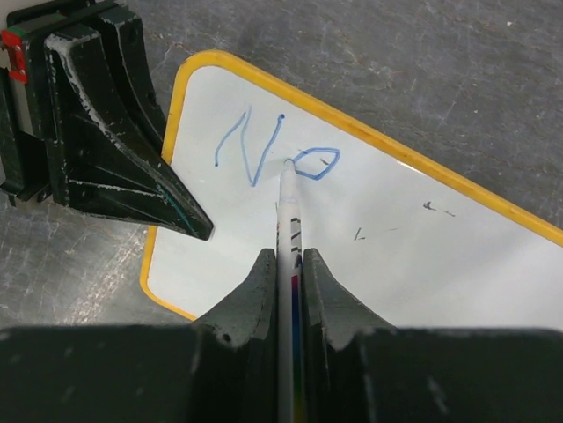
From the spot at pixel x=84, y=290, how far is the spot at pixel x=120, y=91? [cm] Round it. Format: JSON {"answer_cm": 20}
Distance between the spot at pixel x=435, y=57 and the spot at pixel x=100, y=40 please
[cm] Round it. Format: JSON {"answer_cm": 30}
Any idea how far the spot at pixel x=522, y=151 is from the spot at pixel x=485, y=271? [cm] Round it. Format: JSON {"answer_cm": 23}
Does the spot at pixel x=84, y=290 appear closer to the camera than the spot at pixel x=100, y=40 in this picture? Format: JSON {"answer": false}
Relative to the camera, is the spot at pixel x=522, y=151 nearer than the spot at pixel x=485, y=271? Format: JSON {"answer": false}
